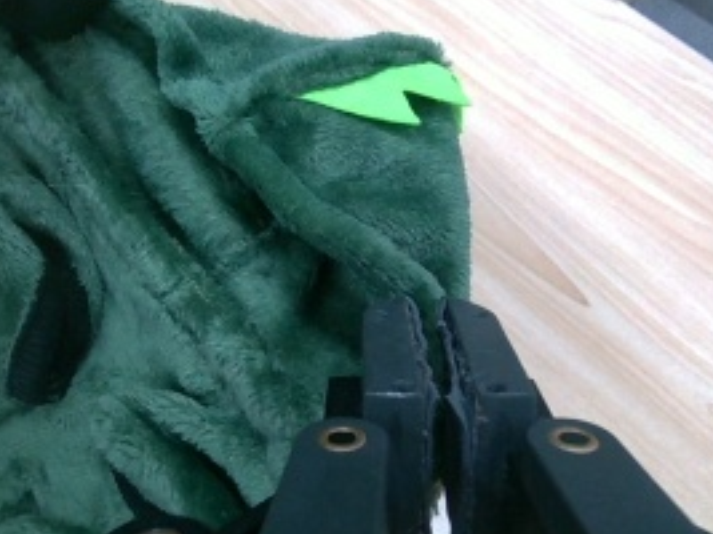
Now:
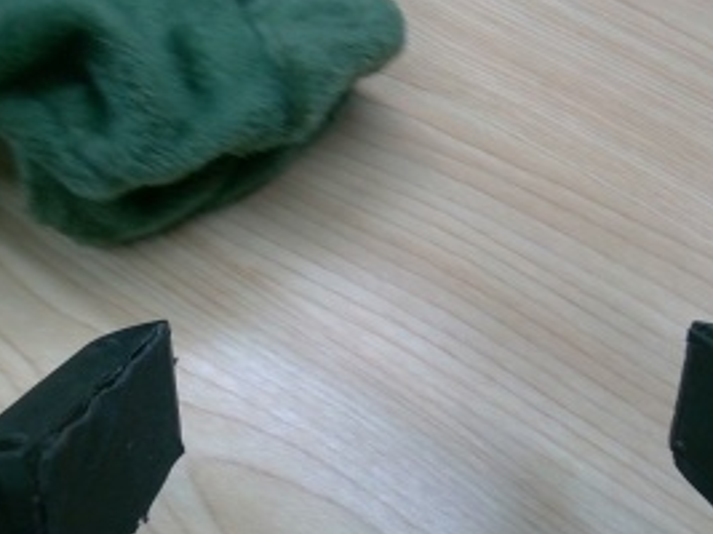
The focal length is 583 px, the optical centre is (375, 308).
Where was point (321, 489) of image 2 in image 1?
out of view
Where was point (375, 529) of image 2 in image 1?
out of view
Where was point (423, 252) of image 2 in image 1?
out of view
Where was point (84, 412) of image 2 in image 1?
on the gripper
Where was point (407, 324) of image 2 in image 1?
out of view
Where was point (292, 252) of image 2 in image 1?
out of view
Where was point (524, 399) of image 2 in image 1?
out of view
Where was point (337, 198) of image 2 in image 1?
out of view
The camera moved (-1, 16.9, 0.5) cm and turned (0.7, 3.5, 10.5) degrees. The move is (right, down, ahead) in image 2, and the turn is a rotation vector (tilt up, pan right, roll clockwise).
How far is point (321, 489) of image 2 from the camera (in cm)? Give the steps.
In image 1: out of view, so can't triangulate
Estimated depth ≈ 12.6 cm
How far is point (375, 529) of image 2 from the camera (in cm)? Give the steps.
In image 1: out of view, so can't triangulate
Estimated depth ≈ 12.3 cm
